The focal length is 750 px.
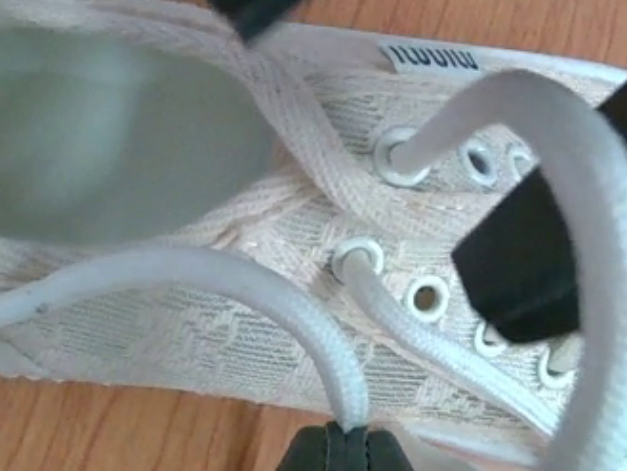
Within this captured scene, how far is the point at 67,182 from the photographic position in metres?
0.14

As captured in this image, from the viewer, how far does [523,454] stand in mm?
145

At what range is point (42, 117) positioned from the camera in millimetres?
137

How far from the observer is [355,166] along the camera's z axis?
0.363ft

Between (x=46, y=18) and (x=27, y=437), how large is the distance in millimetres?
104

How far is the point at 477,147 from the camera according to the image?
12.3 centimetres

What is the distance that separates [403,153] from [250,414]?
3.70 inches

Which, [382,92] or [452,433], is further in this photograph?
[452,433]

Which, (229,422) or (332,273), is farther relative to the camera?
(229,422)

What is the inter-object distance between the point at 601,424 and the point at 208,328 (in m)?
0.07

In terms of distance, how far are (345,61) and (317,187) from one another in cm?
2.1

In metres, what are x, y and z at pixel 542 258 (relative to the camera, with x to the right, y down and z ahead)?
(0.020, 0.002, 0.064)

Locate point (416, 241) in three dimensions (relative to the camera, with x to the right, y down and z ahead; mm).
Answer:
(17, 1, 122)

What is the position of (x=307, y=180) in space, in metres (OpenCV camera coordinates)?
(-0.001, -0.009, 0.115)

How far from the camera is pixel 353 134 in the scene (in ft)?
0.37

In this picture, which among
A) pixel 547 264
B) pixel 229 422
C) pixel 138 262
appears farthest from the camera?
pixel 229 422

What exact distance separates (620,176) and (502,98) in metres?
0.01

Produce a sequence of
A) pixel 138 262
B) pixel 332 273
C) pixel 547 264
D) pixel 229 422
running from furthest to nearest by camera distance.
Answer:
pixel 229 422, pixel 332 273, pixel 138 262, pixel 547 264

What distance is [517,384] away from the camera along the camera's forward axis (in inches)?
5.38

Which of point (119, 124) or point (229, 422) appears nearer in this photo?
point (119, 124)

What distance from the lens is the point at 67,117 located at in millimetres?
137

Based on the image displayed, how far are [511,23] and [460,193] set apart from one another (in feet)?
0.34

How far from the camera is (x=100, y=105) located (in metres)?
0.14
